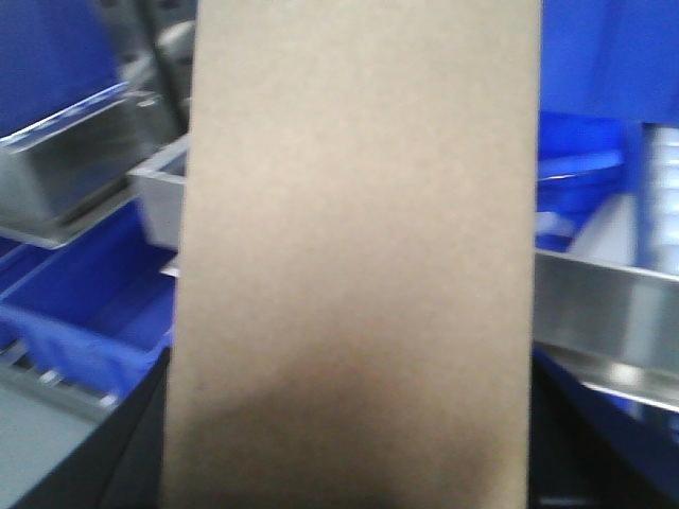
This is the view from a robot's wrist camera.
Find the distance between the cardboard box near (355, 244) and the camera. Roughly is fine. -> around 0.08 m
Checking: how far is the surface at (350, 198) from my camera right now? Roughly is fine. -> around 0.08 m
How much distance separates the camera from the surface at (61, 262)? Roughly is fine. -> around 0.86 m
